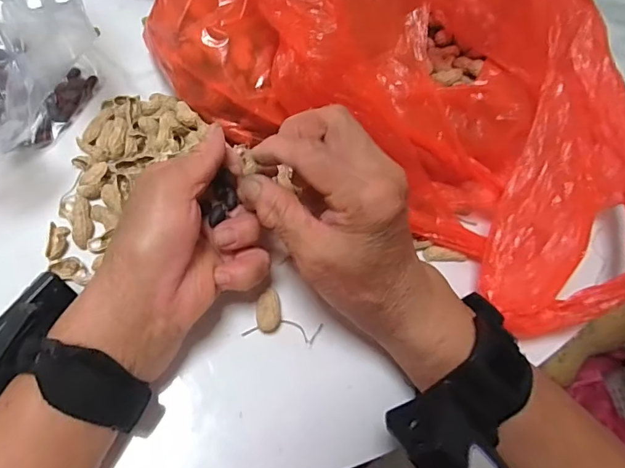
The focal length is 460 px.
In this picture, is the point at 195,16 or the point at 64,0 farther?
the point at 195,16

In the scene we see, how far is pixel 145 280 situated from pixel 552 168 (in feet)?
0.863

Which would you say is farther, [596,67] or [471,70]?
[471,70]

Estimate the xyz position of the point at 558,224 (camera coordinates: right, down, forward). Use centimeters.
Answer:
(15.6, -0.9, 32.6)

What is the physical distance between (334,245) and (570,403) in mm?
155

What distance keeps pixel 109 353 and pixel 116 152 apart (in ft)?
0.524

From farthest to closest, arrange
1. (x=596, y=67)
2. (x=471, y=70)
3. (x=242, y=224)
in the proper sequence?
(x=471, y=70) > (x=596, y=67) > (x=242, y=224)

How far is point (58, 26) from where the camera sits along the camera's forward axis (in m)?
0.248

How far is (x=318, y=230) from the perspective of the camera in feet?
0.752

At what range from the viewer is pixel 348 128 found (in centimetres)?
23.9

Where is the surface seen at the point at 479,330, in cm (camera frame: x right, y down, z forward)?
(8.3, 4.7, 26.0)

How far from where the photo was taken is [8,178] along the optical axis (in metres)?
0.302

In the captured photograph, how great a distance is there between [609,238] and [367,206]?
0.246 meters

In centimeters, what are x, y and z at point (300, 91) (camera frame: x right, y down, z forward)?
(-0.7, -8.5, 26.5)

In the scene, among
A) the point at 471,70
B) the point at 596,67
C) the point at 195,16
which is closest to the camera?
the point at 195,16

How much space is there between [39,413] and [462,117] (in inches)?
11.65

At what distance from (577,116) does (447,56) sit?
0.106 metres

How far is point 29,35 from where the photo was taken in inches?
9.38

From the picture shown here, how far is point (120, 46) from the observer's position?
1.207ft

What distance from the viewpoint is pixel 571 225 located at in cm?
32.6

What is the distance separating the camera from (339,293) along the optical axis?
0.779 ft

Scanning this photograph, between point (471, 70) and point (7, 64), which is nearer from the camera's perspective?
point (7, 64)

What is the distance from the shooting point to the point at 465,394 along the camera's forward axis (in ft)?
0.824
